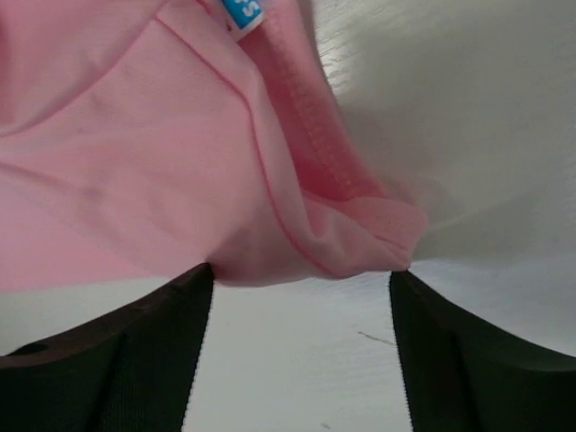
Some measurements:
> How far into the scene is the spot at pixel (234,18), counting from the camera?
Around 12.9 centimeters.
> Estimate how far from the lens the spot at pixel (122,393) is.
Around 8.3 centimeters.
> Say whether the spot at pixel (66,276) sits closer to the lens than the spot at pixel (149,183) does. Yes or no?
No.
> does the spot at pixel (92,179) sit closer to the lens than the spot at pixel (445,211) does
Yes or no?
No.
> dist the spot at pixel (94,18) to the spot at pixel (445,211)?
Around 13.0 centimeters.
